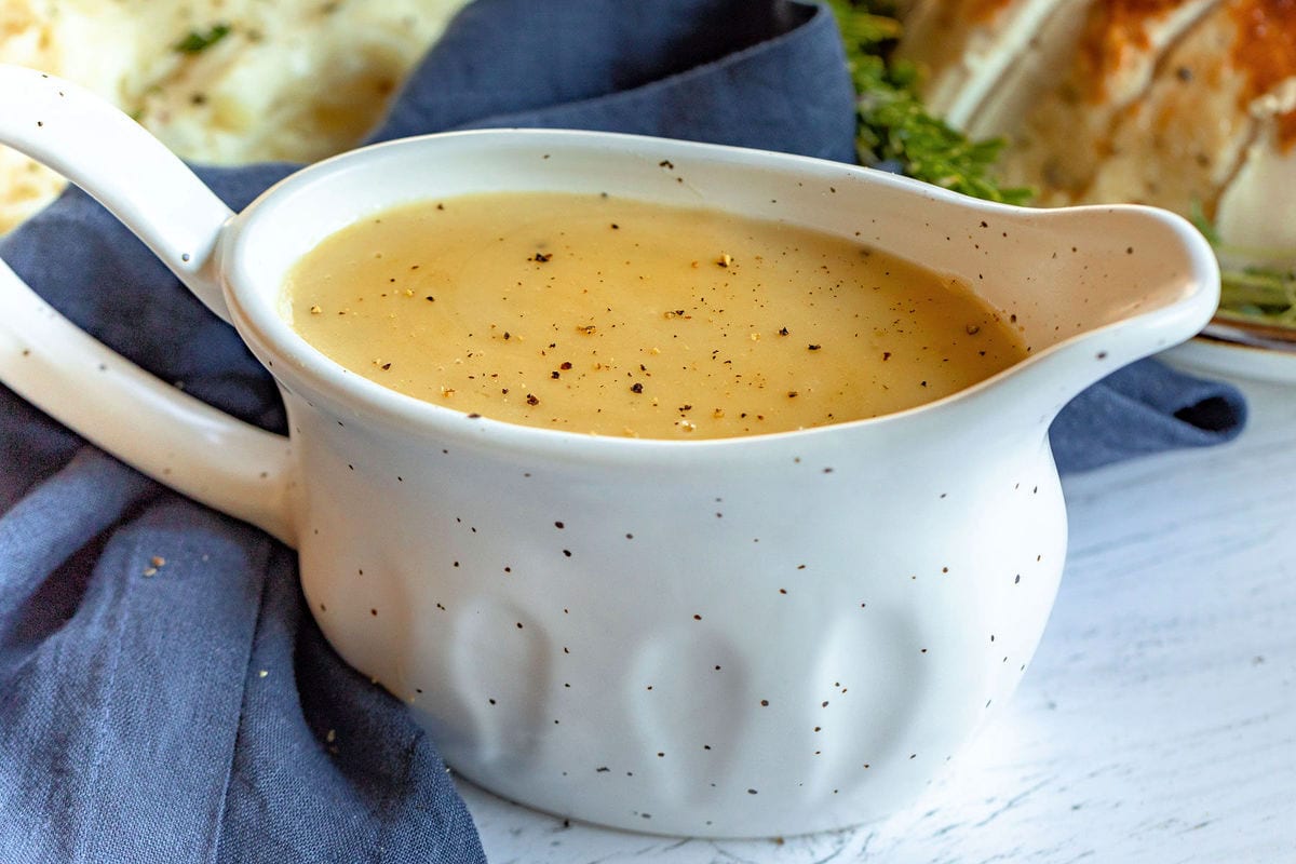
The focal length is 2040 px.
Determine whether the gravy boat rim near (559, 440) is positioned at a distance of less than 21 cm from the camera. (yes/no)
No.
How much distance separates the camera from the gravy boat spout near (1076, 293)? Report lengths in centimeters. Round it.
33 cm.
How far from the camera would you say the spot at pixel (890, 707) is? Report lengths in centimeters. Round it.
32 cm.
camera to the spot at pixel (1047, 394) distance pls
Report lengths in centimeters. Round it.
29 cm.
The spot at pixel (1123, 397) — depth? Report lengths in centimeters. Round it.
42 cm.
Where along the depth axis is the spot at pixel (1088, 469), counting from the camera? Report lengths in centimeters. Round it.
43 cm.
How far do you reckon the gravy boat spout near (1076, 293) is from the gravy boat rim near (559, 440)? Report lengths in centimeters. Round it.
9 cm.
